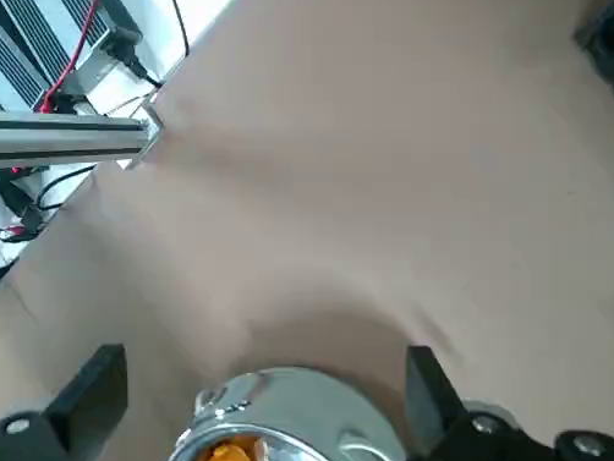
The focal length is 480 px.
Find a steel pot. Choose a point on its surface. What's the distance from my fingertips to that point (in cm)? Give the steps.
Where the fingertips would meet: at (269, 350), depth ~ 15.6 cm
Steel pot: at (302, 411), depth ~ 45.1 cm
Ahead = object depth - fingertip depth = 45.1 - 15.6 = 29.5 cm
Right of the fingertips ~ 1.6 cm
Down from the fingertips ~ 16.3 cm
Total distance = sqrt(ahead**2 + right**2 + down**2) = sqrt(29.5**2 + 1.6**2 + 16.3**2) = 33.7 cm
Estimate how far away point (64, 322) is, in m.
0.68
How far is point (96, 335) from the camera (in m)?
0.66
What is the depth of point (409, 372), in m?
0.13
